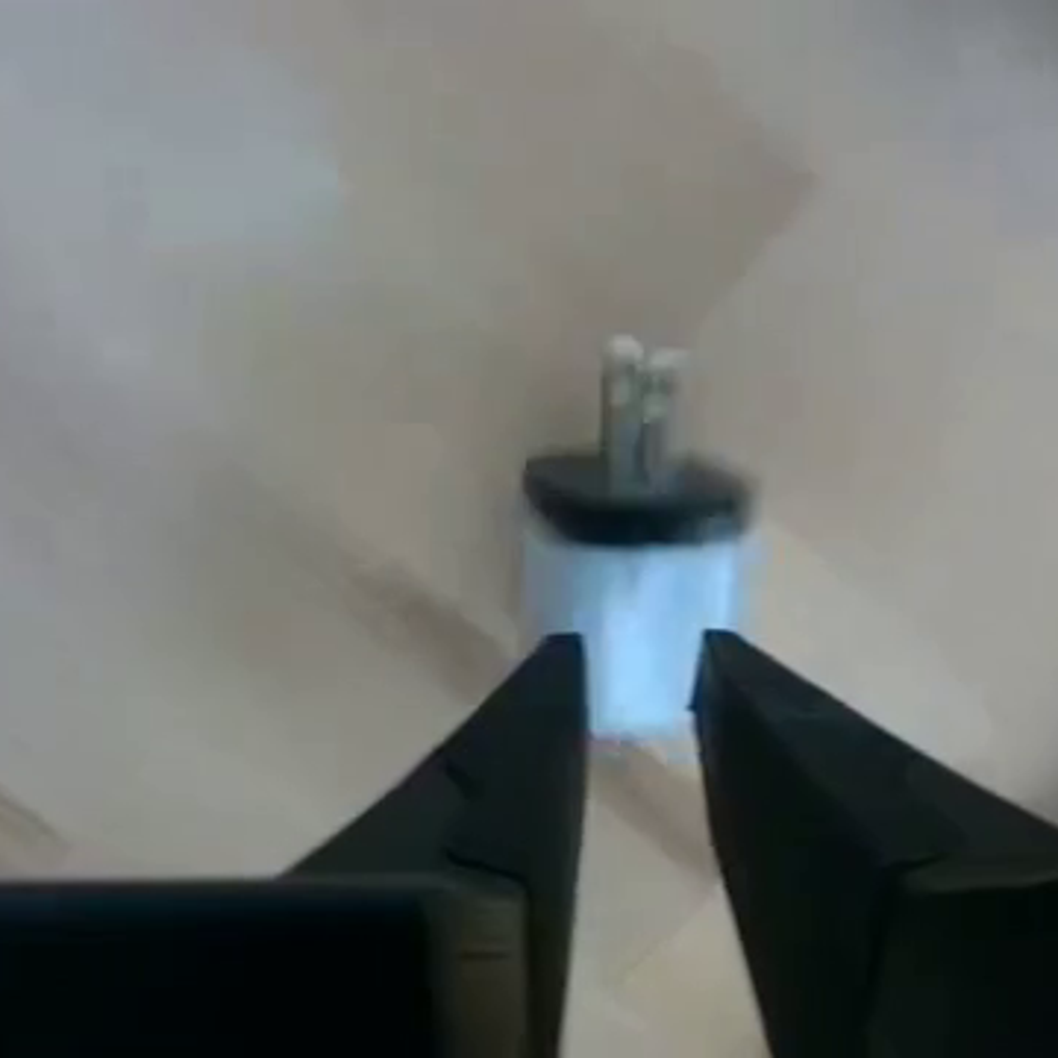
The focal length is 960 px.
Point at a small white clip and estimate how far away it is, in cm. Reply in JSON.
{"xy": [639, 592], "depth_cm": 12.7}
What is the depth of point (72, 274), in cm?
14.2
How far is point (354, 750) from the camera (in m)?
0.166
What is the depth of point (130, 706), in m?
0.162
